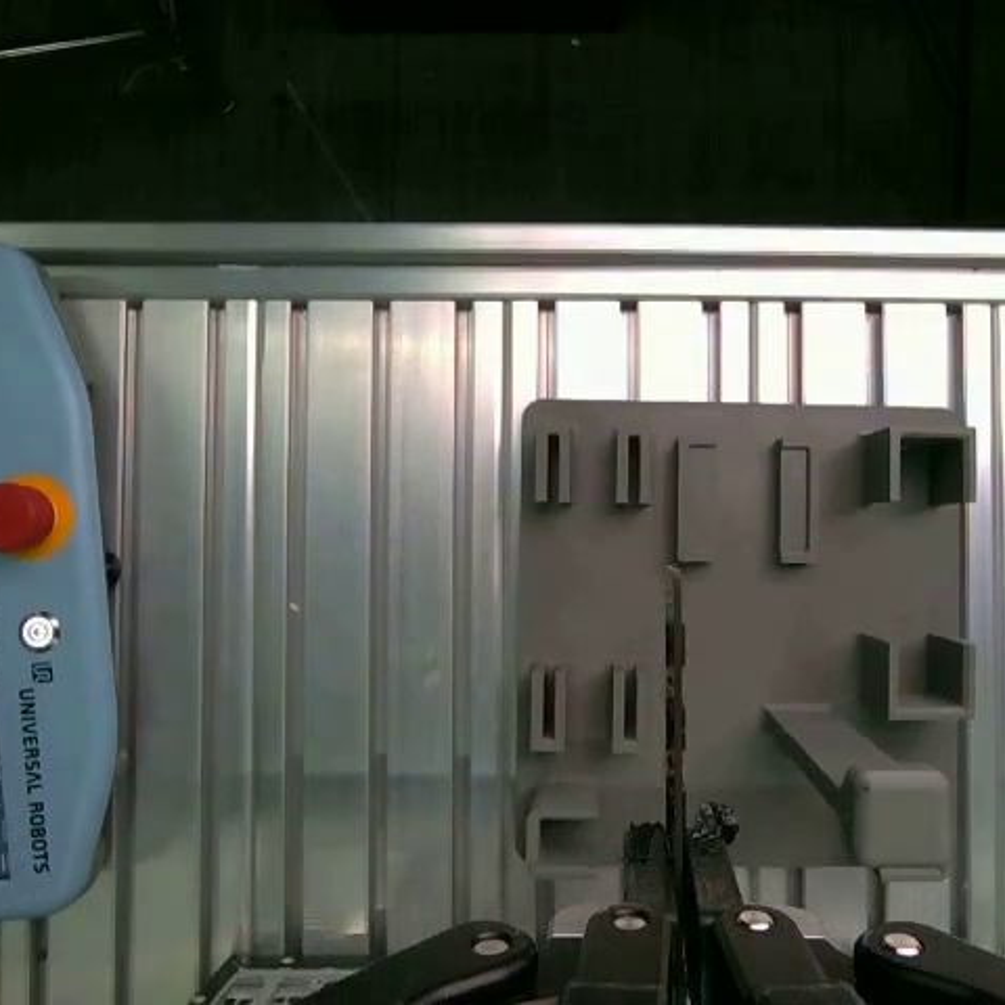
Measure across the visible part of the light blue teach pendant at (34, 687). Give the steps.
Real size: about 28.6 cm
Endpoints: (34, 262), (34, 918)
Size in pixels = 918 - 262 = 656 px
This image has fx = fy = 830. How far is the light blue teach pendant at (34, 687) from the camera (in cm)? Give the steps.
Depth = focal length * real size / size in pixels = 830 * 28.6 / 656 = 36.2 cm
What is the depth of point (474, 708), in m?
0.392
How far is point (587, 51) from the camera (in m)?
1.205
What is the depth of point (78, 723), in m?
0.353
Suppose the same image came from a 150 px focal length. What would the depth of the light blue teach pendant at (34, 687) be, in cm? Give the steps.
Depth = focal length * real size / size in pixels = 150 * 28.6 / 656 = 6.5 cm
